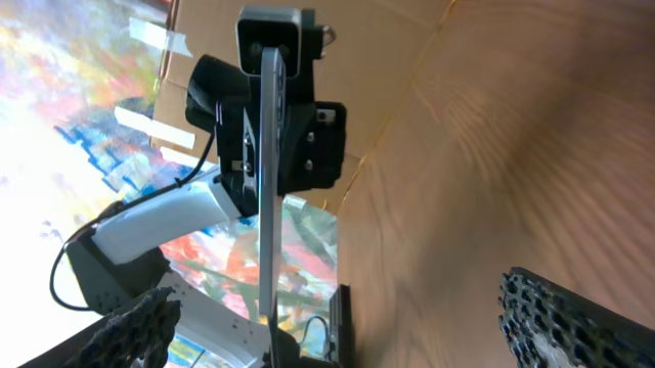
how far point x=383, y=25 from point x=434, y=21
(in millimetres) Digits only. 120
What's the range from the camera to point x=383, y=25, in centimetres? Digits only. 77.6
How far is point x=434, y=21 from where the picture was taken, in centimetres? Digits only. 77.3
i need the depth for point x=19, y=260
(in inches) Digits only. 48.1
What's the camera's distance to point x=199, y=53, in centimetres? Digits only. 82.0
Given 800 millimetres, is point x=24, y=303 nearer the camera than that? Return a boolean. False
